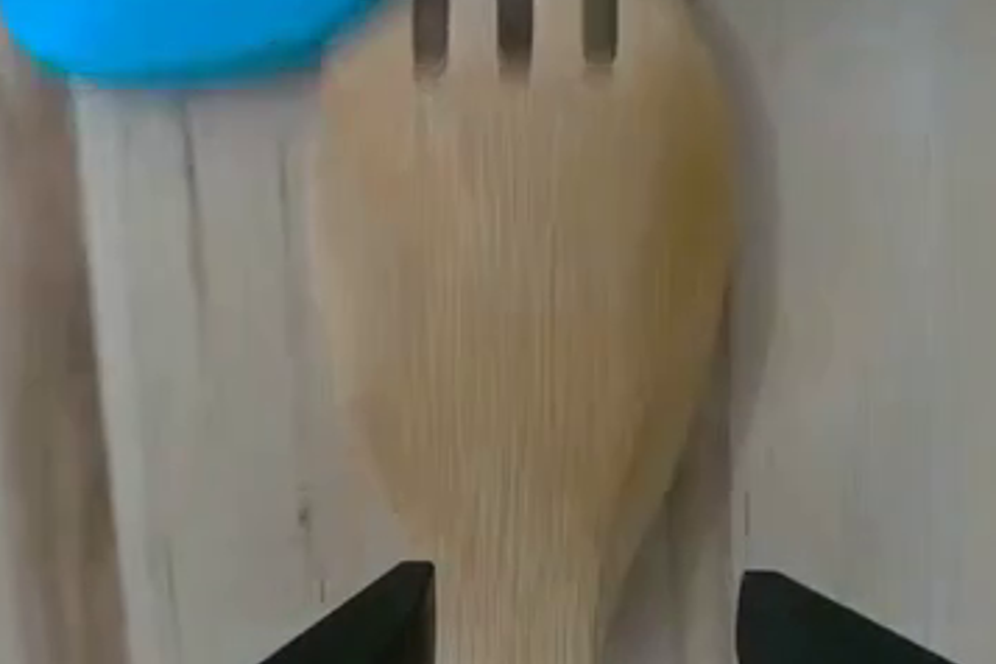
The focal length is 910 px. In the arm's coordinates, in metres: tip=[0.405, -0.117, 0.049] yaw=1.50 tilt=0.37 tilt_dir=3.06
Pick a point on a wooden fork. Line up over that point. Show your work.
Wooden fork: at (514, 319)
Going straight down, the gripper lands at: (573, 595)
Offset right in the image ≈ -0.009 m
Offset up in the image ≈ 0.040 m
Image right, in the arm's axes = (cos(yaw), sin(yaw)) = (cos(1.50), sin(1.50)) = (0.071, 0.997)
Image up, in the arm's axes = (-sin(yaw), cos(yaw)) = (-0.997, 0.071)
Move = offset right × image right + offset up × image up = -0.009 × (0.071, 0.997) + 0.040 × (-0.997, 0.071) = (-0.041, -0.006) m
New position = tip + move = (0.405, -0.117) + (-0.041, -0.006) = (0.364, -0.123) m
Distance to move = √((-0.041)² + (-0.006)²) = 0.041 m
Lined up before the move (within 0.02 m)? 0.041 ≥ 0.02, so no
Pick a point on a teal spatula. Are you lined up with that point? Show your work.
Teal spatula: at (179, 6)
Going straight down, the gripper lands at: (573, 595)
Offset right in the image ≈ -0.057 m
Offset up in the image ≈ 0.087 m
Image right, in the arm's axes = (cos(yaw), sin(yaw)) = (cos(1.50), sin(1.50)) = (0.071, 0.997)
Image up, in the arm's axes = (-sin(yaw), cos(yaw)) = (-0.997, 0.071)
Move = offset right × image right + offset up × image up = -0.057 × (0.071, 0.997) + 0.087 × (-0.997, 0.071) = (-0.091, -0.051) m
New position = tip + move = (0.405, -0.117) + (-0.091, -0.051) = (0.314, -0.168) m
Distance to move = √((-0.091)² + (-0.051)²) = 0.104 m
Lined up (within 0.02 m)? 0.104 ≥ 0.02, so no
